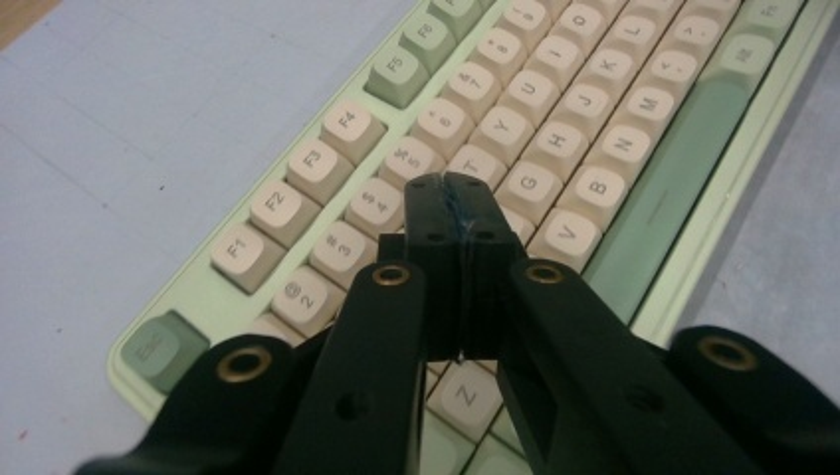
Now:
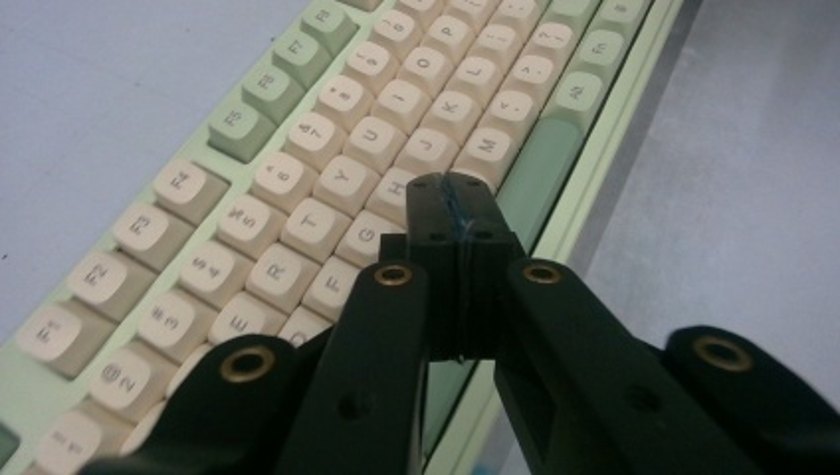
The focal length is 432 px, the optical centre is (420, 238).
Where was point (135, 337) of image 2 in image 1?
[305, 262]
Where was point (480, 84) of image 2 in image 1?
[639, 43]
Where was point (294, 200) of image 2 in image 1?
[454, 146]
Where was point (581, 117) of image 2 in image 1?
[748, 80]
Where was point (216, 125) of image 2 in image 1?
[379, 70]
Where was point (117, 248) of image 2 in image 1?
[285, 180]
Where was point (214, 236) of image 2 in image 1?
[377, 175]
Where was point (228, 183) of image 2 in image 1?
[386, 126]
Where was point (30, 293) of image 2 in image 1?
[186, 222]
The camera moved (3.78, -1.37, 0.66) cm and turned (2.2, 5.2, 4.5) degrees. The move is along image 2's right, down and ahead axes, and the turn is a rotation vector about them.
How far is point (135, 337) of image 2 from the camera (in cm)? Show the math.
Same point in image 1: (305, 262)
Lens distortion: small
With the camera's turn undone = (305, 262) rotated by (-2.2, -5.2, -4.5) degrees = (264, 290)
Disparity in x = 264 − 135 = 129 px
Pixels from centre = 264 − 420 = -156 px
Depth = (focal length × move right − pixels from centre × move ahead) ÷ disparity = (432 × 3.78 − (-156) × 0.66) ÷ 129 = (1632.96 − (-102.96)) ÷ 129 = 1735.92 ÷ 129 = 13.5 cm
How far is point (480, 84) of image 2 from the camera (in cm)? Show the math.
Same point in image 1: (639, 43)
Lens distortion: small
With the camera's turn undone = (639, 43) rotated by (-2.2, -5.2, -4.5) degrees = (574, 56)
Disparity in x = 574 − 480 = 94 px
Pixels from centre = 574 − 420 = 154 px
Depth = (focal length × move right − pixels from centre × move ahead) ÷ disparity = (432 × 3.78 − 154 × 0.66) ÷ 94 = (1632.96 − 101.64) ÷ 94 = 1531.32 ÷ 94 = 16.3 cm
